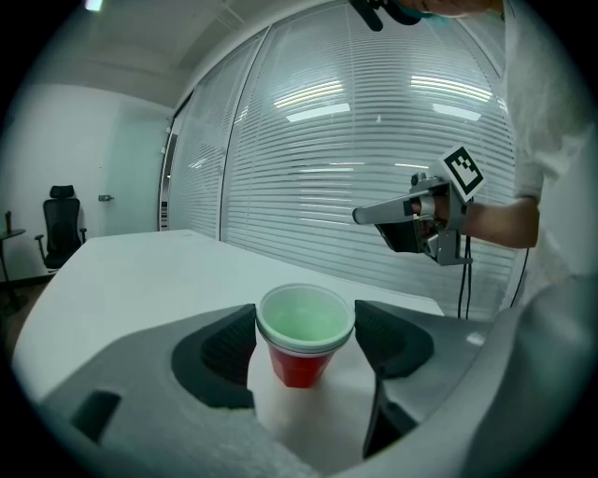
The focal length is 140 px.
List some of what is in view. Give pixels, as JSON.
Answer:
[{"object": "office chair", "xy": [63, 233]}]

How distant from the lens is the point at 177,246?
45.9 cm

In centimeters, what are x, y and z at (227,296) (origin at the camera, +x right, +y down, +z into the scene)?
(-14.8, 11.6, 24.0)

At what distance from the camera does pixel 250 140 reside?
0.51 metres

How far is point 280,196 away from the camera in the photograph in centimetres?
46.5

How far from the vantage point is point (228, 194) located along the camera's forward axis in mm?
582

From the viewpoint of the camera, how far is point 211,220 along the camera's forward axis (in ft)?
2.14

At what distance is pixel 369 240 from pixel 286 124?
492 mm

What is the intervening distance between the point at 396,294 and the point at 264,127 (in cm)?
72.7

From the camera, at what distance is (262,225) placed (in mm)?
506

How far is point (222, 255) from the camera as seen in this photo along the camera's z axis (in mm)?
443

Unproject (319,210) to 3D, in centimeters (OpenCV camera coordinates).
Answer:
(4.4, -7.7, 41.0)

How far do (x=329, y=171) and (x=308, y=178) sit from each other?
0.222ft

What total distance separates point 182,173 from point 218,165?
1.972ft

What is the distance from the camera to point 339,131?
36.0 centimetres

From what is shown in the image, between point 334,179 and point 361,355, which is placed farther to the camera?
point 334,179

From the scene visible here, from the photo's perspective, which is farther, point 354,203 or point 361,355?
point 354,203

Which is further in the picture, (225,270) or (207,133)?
(207,133)
